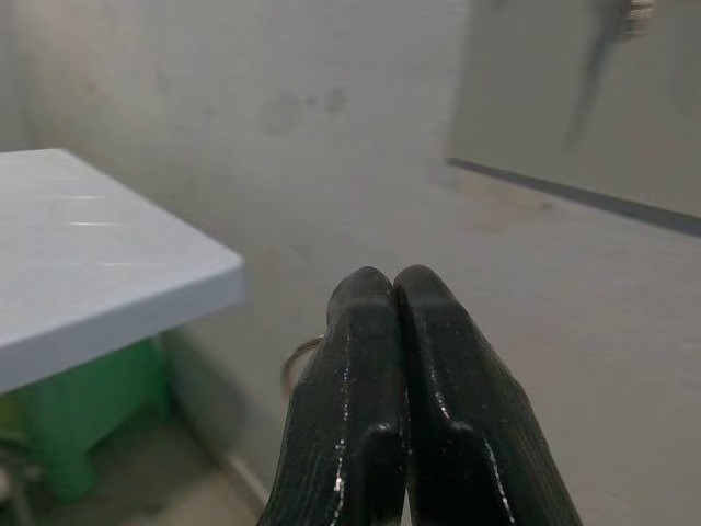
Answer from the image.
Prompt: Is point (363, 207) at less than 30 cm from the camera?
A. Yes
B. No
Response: B

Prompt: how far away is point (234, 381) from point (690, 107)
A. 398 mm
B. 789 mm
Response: B

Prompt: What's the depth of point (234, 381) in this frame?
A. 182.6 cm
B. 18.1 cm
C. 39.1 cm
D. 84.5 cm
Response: D

